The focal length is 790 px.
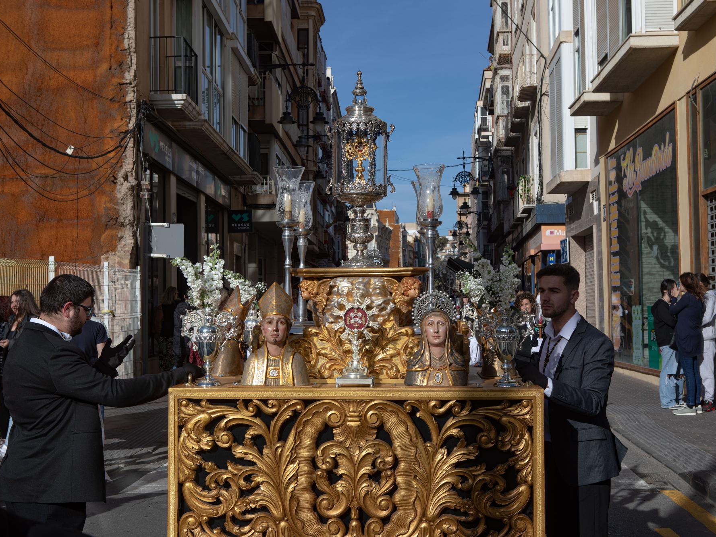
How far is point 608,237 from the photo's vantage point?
60.2 ft

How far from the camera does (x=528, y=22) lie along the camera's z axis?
31.1m

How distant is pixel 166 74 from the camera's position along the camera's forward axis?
54.0 ft

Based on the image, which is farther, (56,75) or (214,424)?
(56,75)

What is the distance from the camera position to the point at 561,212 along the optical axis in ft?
85.6

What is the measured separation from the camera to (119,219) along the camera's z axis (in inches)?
567

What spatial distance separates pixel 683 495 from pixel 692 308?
4.39 m

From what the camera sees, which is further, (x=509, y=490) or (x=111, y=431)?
(x=111, y=431)

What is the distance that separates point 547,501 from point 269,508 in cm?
143

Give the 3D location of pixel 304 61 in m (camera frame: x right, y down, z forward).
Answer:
(-2.73, -10.55, 40.01)

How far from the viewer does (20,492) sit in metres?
3.62

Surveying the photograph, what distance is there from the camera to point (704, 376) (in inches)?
429

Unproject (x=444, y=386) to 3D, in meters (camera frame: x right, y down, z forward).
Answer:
(0.44, 0.60, 4.01)

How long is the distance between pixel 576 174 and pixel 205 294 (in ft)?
54.8

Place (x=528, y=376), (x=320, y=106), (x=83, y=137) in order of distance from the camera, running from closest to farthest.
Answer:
(x=528, y=376) → (x=83, y=137) → (x=320, y=106)

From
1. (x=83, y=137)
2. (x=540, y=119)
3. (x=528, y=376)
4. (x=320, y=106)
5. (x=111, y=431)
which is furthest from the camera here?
(x=320, y=106)

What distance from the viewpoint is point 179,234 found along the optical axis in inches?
561

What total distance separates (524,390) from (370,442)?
810mm

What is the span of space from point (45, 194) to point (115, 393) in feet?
39.9

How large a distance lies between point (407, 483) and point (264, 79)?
24.8 meters

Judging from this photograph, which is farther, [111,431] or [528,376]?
[111,431]

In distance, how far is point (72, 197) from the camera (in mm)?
14612

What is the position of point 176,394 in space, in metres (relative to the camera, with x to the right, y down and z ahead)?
(-0.94, 0.65, 4.05)
